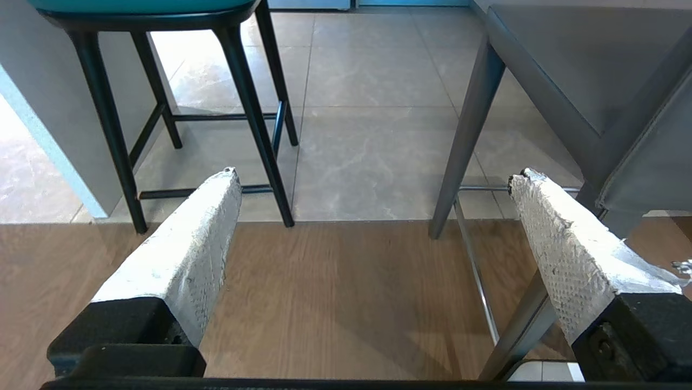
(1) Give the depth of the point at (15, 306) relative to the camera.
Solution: 782 millimeters
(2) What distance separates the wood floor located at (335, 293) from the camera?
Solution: 817 millimeters
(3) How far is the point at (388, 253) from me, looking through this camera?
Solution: 898 millimeters
